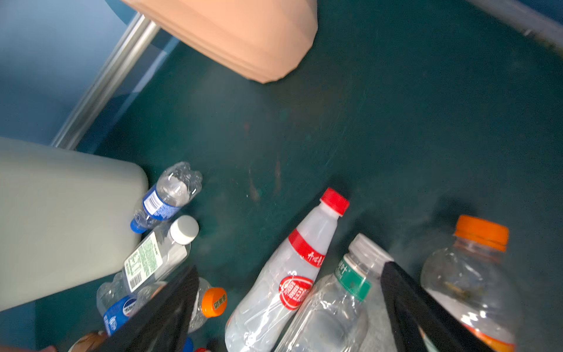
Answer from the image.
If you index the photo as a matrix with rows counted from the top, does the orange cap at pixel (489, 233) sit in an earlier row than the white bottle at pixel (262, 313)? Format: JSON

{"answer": "yes"}

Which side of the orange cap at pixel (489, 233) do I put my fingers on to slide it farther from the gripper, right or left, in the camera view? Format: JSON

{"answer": "left"}

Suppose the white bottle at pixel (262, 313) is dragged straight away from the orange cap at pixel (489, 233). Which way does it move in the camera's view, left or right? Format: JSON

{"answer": "left"}

